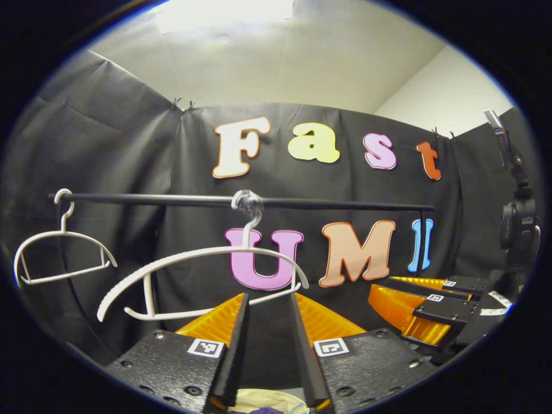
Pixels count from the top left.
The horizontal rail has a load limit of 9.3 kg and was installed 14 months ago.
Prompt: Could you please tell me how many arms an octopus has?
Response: An octopus has eight arms.

Prompt: How far off is point x=211, y=119 from whoever took this picture? Round it.
Response: Point x=211, y=119 is at a depth of 0.85 meters.

Prompt: Need depth of the rail at pixel x=217, y=202 from the camera. Round it.
Response: The distance between the lens and the rail at pixel x=217, y=202 is 0.24 meters.

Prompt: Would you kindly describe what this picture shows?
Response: A fisheye view shows a gripper with orange fingers in front of white hangers on a black rail, with colourful letters spelling "Fast UMI" on a black backdrop.

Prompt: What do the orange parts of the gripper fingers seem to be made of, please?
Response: They seem to be made of a shiny, slightly see-through plastic.

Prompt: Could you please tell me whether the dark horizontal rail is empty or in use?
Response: The rail is in use, with two white hangers on it.

Prompt: What's the distance from my viewpoint to point x=263, y=133? Round it.
Response: The distance between the lens and point x=263, y=133 is 0.80 meters.

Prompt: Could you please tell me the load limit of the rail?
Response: The rail's load limit is 9.3 kg.

Prompt: Depth of point x=349, y=251 from the viewer? Round it.
Response: From the lens, point x=349, y=251 is about 0.62 meters away.

